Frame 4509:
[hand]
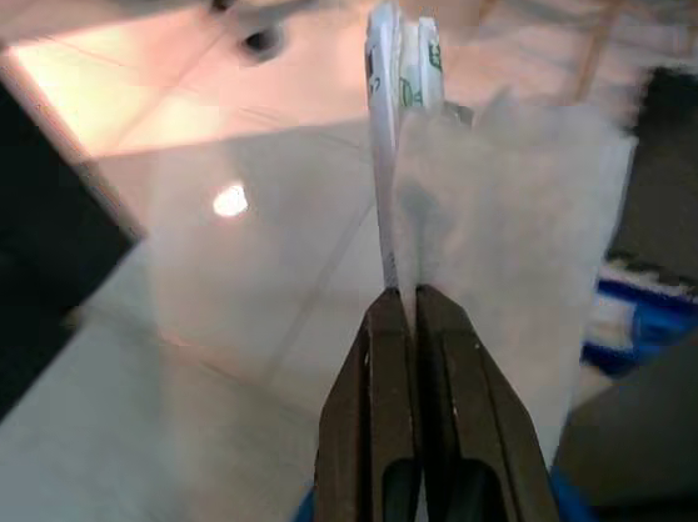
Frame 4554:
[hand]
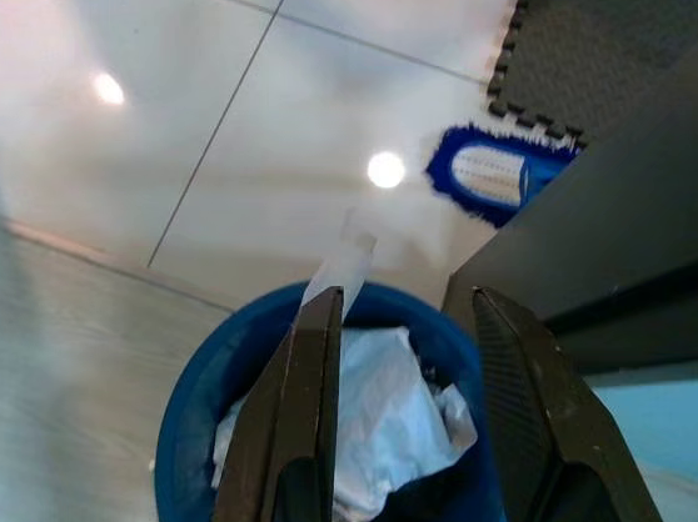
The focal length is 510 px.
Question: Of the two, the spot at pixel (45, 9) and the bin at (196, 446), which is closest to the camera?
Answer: The bin at (196, 446)

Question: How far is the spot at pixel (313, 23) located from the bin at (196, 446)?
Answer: 0.705m

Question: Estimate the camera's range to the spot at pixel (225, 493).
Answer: 0.068m

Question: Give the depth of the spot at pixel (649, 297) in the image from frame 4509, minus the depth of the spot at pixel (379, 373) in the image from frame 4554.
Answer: 0.338m

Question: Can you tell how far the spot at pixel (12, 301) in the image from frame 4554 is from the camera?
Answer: 0.686m

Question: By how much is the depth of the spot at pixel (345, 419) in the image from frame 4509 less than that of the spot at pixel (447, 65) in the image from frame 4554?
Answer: 0.776m

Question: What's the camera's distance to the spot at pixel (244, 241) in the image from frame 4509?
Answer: 0.900m

